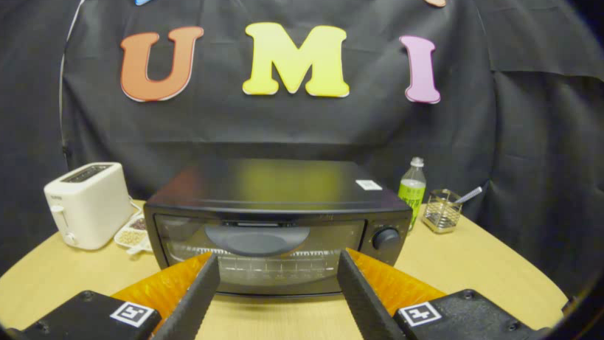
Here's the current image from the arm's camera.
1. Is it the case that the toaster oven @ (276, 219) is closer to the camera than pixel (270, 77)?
Yes
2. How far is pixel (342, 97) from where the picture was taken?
Pixel (342, 97) sits about 0.784 m away.
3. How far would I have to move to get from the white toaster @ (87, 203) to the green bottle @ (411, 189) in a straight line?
0.681 m
